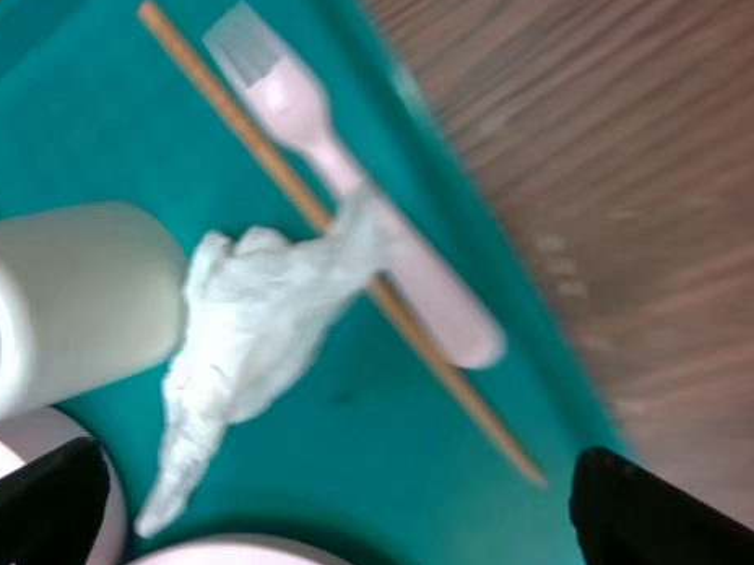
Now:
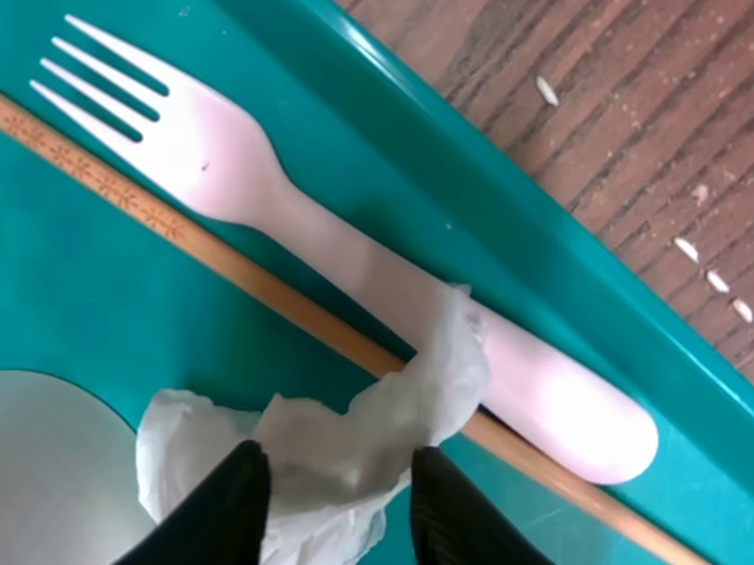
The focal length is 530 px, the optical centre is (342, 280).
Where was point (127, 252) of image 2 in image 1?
[221, 149]
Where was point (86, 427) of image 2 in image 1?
[164, 245]
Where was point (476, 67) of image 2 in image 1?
[455, 101]
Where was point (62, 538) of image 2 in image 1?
[141, 290]
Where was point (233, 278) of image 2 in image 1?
[277, 180]
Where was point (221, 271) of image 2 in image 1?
[271, 174]
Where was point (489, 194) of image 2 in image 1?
[437, 170]
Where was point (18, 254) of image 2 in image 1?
[154, 131]
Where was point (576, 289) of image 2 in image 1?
[471, 240]
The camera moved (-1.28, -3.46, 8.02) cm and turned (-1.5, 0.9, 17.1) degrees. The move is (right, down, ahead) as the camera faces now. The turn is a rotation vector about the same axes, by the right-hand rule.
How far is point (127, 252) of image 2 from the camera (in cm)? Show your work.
Same point in image 1: (221, 149)
Lens distortion: small
Without the rotation = (221, 149) rotated by (1.5, -0.9, -17.1) degrees = (176, 177)
Shift in y = 177 - 252 = -75 px
Pixels from centre = 177 - 280 = -103 px
Depth = (focal length * move down - pixels from centre * move ahead) / shift = (530 * (-3.46) - (-103) * 8.02) / (-75) = (-1833.8 - (-826.06)) / (-75) = -1007.74 / (-75) = 13.4 cm
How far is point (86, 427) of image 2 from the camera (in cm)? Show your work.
Same point in image 1: (164, 245)
Lens distortion: small
Without the rotation = (164, 245) rotated by (1.5, -0.9, -17.1) degrees = (150, 287)
Shift in y = 287 - 427 = -140 px
Pixels from centre = 287 - 280 = 7 px
Depth = (focal length * move down - pixels from centre * move ahead) / shift = (530 * (-3.46) - 7 * 8.02) / (-140) = (-1833.8 - 56.14) / (-140) = -1889.94 / (-140) = 13.5 cm
